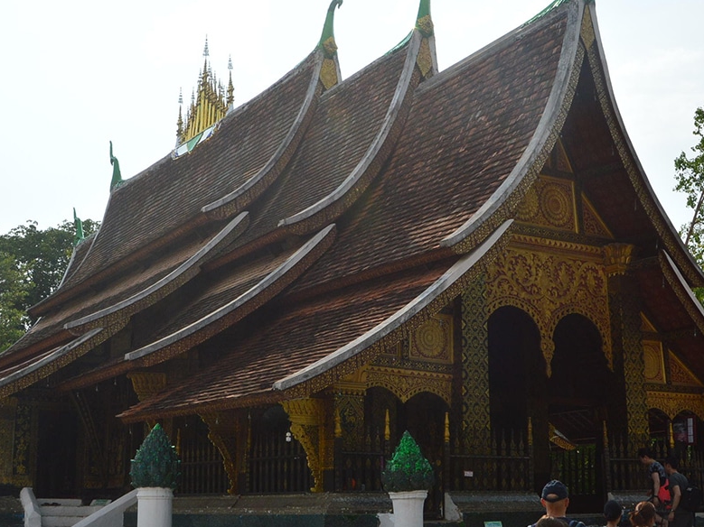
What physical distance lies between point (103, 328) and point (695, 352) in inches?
269

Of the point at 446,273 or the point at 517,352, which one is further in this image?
the point at 517,352

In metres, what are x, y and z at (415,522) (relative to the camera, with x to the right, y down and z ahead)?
(0.48, 1.98, 8.11)

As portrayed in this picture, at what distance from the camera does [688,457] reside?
12241mm

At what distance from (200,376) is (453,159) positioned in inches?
146

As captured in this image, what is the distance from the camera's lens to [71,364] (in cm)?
1345

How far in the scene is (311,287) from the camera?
11.4m

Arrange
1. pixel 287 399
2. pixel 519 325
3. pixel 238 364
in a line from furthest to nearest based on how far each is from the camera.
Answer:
pixel 519 325, pixel 238 364, pixel 287 399

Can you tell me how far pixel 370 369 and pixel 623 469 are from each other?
3.40 meters

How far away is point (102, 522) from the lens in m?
11.6

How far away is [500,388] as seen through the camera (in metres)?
13.6

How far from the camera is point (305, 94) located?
16146 mm

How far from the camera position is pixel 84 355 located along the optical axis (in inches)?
510

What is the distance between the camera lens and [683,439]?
12.3 m

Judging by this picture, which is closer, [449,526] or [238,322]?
[449,526]

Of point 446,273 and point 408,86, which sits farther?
point 408,86

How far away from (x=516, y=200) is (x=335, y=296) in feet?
6.97

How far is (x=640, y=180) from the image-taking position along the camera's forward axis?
1136 cm

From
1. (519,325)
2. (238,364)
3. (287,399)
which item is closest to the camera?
(287,399)

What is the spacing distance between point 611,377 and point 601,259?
51.5 inches

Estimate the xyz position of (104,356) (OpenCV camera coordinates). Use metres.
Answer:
(-3.10, 1.17, 13.45)

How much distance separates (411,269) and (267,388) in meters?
2.38

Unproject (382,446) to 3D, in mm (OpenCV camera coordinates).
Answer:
(281, 1664, 9685)
